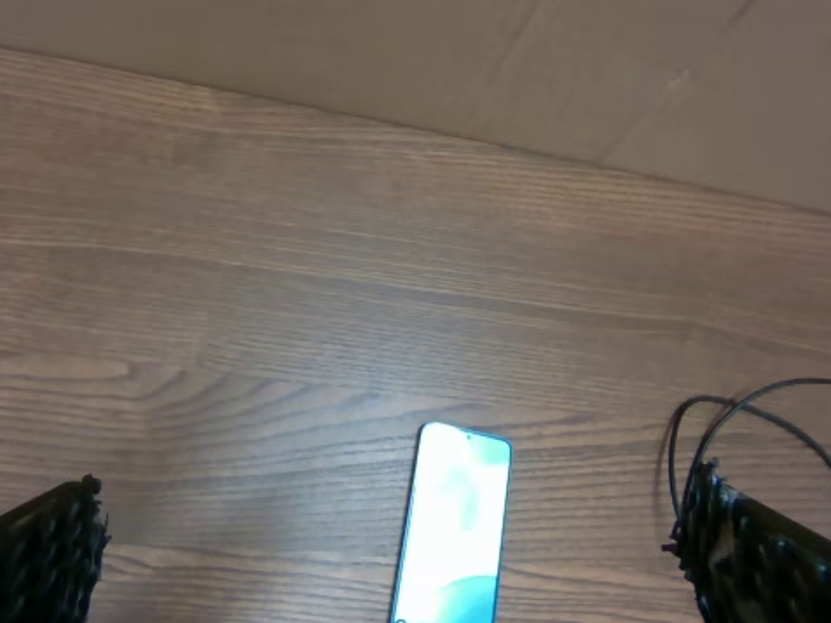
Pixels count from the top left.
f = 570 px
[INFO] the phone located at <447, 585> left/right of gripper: Right.
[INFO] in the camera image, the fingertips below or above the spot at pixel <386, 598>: Above.
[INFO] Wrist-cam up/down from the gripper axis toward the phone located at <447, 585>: Down.
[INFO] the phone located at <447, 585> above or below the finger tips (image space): Below.
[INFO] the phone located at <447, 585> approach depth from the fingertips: 20.9 centimetres.
